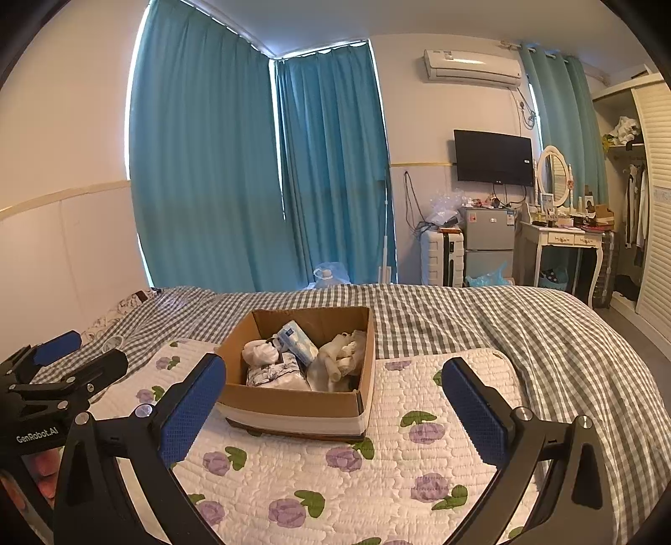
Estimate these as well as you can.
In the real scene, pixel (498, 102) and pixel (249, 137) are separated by 2.1 meters, point to point.
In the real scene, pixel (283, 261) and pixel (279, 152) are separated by 1.0 meters, point to point.
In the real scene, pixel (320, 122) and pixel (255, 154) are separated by 0.7 meters, point to point.
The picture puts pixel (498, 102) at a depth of 1.5 meters.
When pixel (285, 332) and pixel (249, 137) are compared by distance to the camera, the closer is pixel (285, 332).
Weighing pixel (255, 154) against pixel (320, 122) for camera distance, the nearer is pixel (255, 154).
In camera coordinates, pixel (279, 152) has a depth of 2.1 meters.
